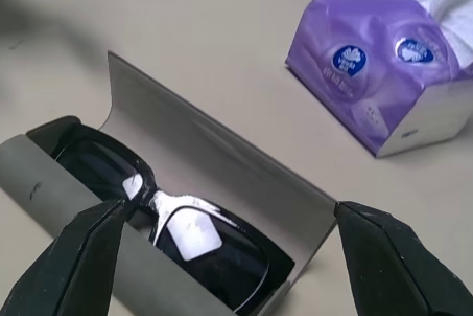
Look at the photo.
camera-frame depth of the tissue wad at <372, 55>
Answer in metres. 0.28 m.
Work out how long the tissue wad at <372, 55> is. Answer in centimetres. 15 cm.
